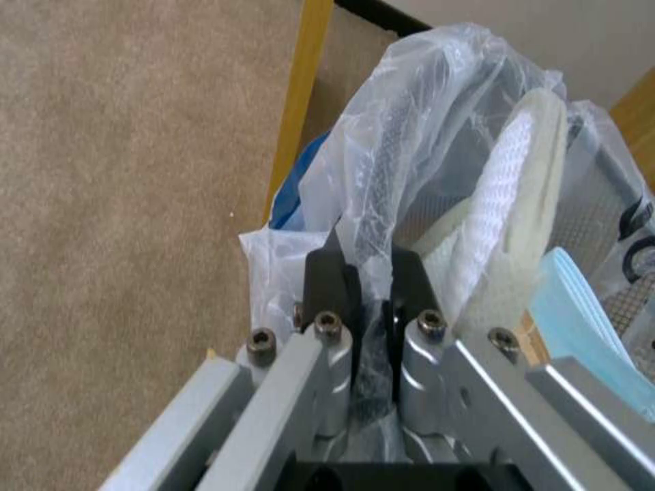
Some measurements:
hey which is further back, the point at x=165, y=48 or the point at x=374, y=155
The point at x=165, y=48.
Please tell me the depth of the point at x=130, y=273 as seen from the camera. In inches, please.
About 18.8 inches.
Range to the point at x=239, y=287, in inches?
About 20.3 inches.
